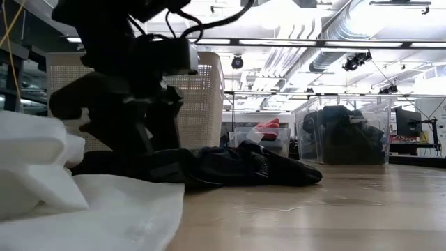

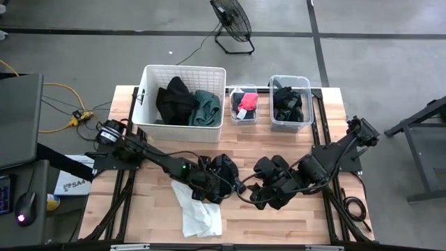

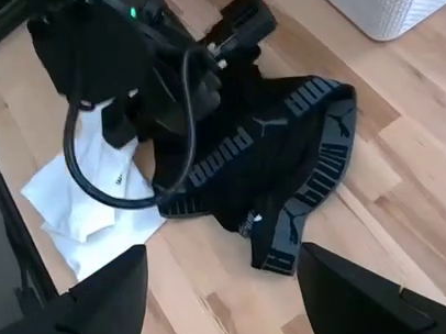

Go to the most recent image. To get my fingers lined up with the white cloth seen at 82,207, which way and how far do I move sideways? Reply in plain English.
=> Approximately 12.9cm to the left.
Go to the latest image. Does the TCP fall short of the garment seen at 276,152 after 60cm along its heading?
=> nope
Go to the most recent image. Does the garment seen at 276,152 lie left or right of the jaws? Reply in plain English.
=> Right.
